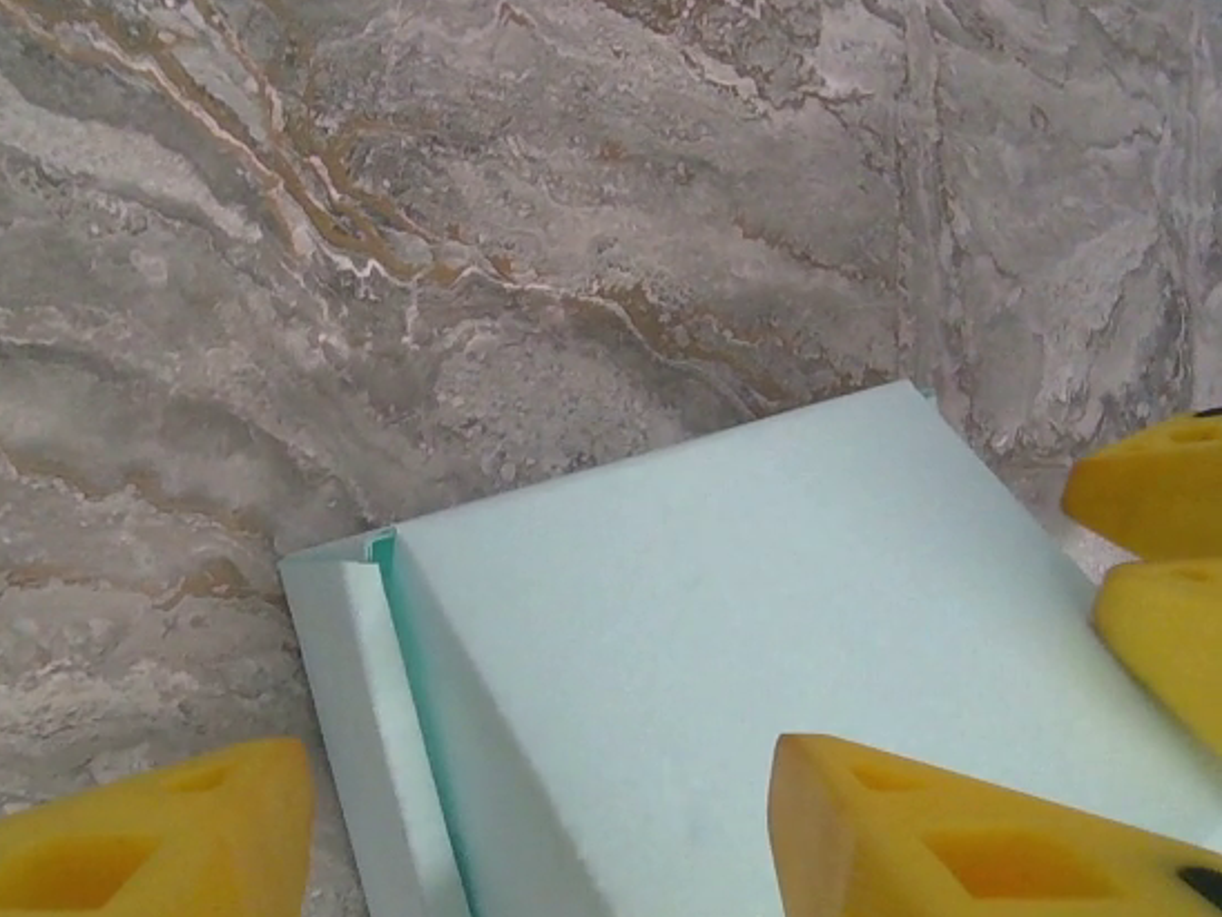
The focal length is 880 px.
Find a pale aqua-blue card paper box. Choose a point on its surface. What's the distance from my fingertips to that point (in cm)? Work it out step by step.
Where the fingertips would meet: at (538, 788), depth ~ 9.3 cm
Pale aqua-blue card paper box: at (563, 670), depth ~ 12.7 cm
Forward = object depth - fingertip depth = 12.7 - 9.3 = 3.4 cm
Right of the fingertips ~ 0.4 cm
Down from the fingertips ~ -0.4 cm
Total distance = sqrt(forward**2 + right**2 + down**2) = sqrt(3.4**2 + 0.4**2 + (-0.4)**2) = 3.4 cm
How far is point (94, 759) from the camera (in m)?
0.142
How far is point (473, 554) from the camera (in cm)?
13.2
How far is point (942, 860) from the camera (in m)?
0.068
